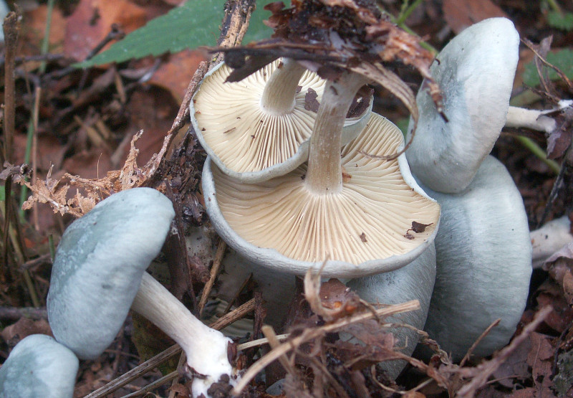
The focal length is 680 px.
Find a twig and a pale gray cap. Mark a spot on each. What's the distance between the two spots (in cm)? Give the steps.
Twig: at (213, 275), depth: about 18.6 cm
Pale gray cap: at (480, 264), depth: about 18.5 cm
Gap across the image: about 7.3 cm
Depth gap = 18.6 - 18.5 = 0.1 cm
Straight-line distance = sqrt(gap across the image^2 + depth gap^2) = sqrt(7.3^2 + 0.1^2) = 7.3 cm
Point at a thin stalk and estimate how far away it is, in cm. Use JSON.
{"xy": [330, 133], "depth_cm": 15.9}
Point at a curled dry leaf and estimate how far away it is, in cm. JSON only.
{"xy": [80, 185], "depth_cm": 18.0}
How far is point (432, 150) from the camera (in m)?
0.19
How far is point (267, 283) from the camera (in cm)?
18.7
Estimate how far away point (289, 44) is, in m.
0.14
